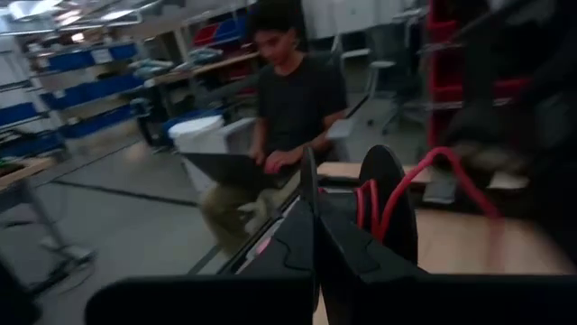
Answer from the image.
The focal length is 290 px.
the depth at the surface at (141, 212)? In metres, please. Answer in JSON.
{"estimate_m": 2.58}
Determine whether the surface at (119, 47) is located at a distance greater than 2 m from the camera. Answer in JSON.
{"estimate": true}
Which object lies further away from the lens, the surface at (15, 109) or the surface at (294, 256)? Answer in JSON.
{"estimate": "surface at (15, 109)"}
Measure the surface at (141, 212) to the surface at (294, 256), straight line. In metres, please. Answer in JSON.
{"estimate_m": 2.87}
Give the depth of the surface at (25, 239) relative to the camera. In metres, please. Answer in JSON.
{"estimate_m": 2.47}
